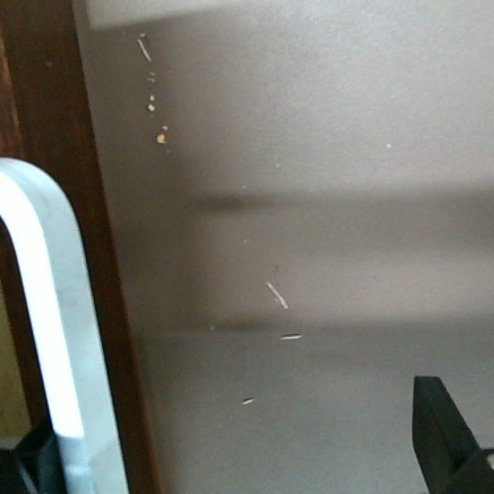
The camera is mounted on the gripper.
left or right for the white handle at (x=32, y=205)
left
